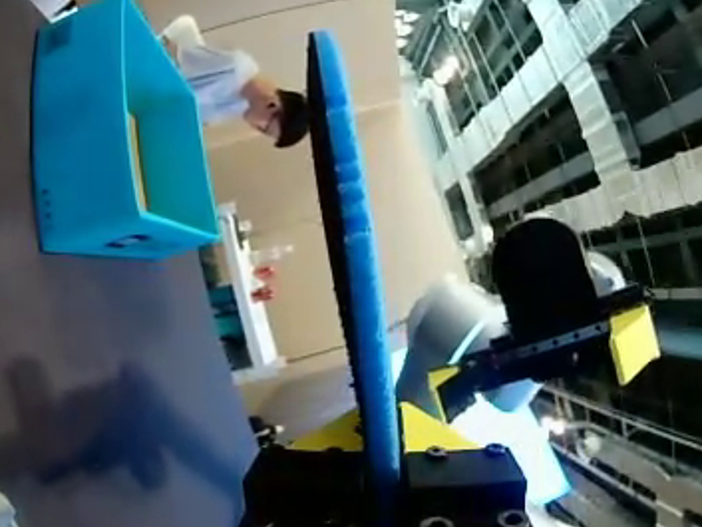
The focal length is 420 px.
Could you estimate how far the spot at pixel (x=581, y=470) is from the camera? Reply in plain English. 5743 mm from the camera.
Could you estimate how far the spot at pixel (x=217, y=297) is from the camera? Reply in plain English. Looks like 1865 mm.
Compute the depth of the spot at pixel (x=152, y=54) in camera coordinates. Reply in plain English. It's about 553 mm away.
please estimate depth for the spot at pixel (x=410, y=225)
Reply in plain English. Estimated at 2565 mm.
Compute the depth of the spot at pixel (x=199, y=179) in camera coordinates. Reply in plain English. I'd estimate 750 mm.
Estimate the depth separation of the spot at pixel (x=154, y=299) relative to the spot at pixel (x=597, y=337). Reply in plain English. That's about 461 mm.
